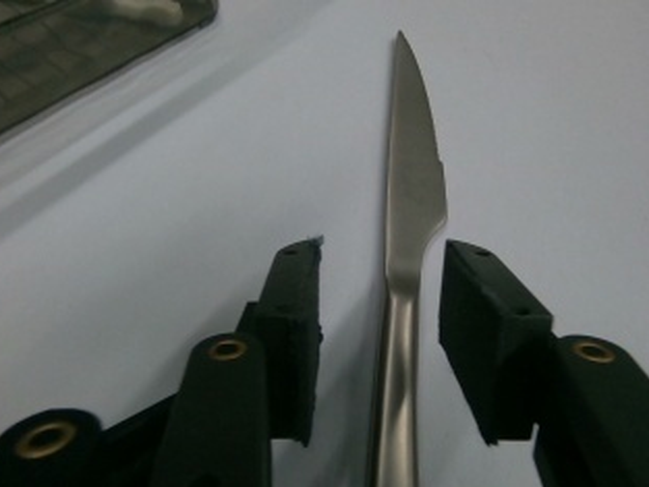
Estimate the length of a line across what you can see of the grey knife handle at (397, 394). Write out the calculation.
Physical size ≈ 1.1 cm
Endpoints: (374, 394), (415, 394)
Size in pixels = 415 - 374 = 41 px
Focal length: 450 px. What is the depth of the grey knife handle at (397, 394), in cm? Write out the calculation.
Distance from the camera = focal length × physical size / size in pixels = 450 × 1.1 / 41 = 12.1 cm
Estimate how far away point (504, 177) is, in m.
0.165
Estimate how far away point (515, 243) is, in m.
0.151
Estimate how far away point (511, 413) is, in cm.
7.5
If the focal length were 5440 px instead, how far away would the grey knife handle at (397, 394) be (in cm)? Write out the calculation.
Distance from the camera = focal length × physical size / size in pixels = 5440 × 1.1 / 41 = 146.0 cm
